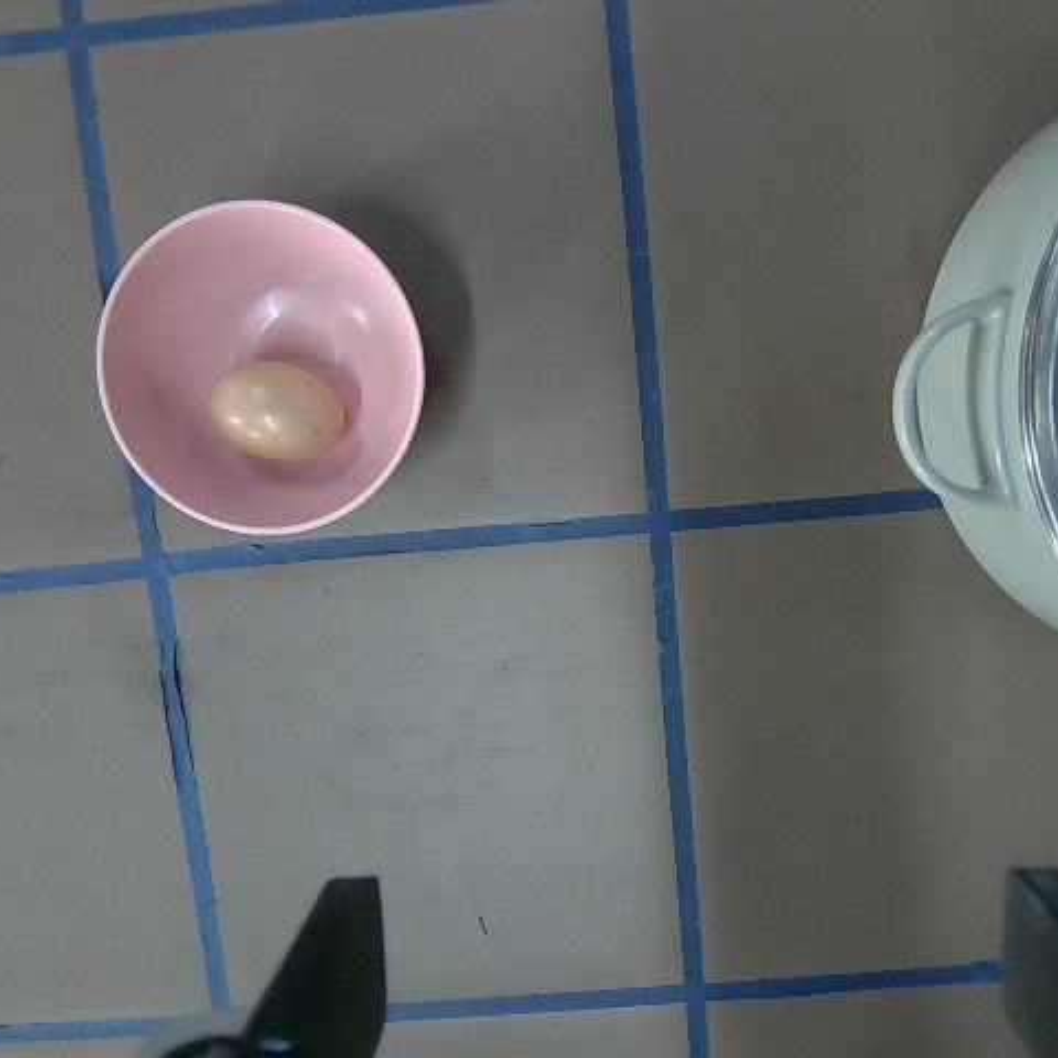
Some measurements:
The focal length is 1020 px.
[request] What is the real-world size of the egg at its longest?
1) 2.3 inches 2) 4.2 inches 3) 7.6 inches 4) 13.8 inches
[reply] 1
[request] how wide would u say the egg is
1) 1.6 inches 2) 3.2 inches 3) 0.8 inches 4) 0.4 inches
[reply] 1
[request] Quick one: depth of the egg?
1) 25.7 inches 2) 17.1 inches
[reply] 2
